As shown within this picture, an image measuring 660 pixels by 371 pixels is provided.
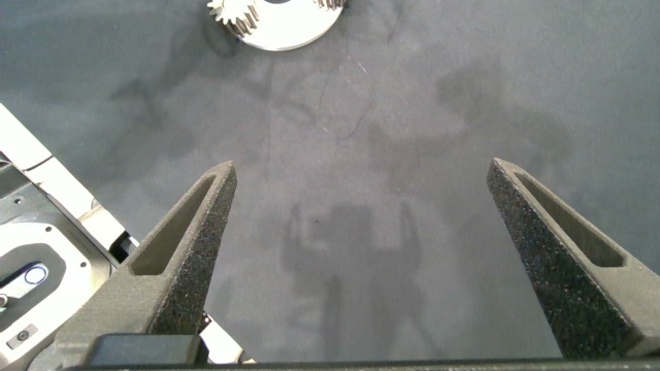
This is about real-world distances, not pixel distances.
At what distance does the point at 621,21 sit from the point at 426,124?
20.5 cm

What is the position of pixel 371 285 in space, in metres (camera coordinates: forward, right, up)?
(0.316, 0.035, -0.095)

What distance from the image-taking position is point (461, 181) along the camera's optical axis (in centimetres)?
31.6

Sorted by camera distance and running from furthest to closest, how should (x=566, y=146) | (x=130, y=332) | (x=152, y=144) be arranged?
1. (x=152, y=144)
2. (x=566, y=146)
3. (x=130, y=332)

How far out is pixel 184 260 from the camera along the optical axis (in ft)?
0.263

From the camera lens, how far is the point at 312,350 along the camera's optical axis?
31.6 cm

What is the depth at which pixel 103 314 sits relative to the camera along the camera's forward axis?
67mm

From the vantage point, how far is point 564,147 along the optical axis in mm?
310

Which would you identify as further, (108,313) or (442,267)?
(442,267)

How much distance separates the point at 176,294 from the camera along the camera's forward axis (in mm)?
76

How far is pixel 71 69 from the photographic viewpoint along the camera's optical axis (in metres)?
0.347

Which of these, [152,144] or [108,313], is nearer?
[108,313]

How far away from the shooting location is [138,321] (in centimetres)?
6.6

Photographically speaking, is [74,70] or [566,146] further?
[74,70]

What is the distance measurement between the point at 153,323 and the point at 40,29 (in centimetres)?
44.0

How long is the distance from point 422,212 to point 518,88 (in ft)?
0.490

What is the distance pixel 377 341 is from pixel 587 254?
0.855ft

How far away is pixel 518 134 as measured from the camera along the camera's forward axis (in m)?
0.314

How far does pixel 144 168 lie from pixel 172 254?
29.2 cm

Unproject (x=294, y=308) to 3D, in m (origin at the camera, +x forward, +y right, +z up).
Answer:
(0.320, -0.039, -0.117)

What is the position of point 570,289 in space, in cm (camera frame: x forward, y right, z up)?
(8.1, 5.7, -2.5)

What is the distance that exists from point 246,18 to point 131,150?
0.176 meters

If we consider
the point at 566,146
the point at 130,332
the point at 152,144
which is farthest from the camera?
the point at 152,144
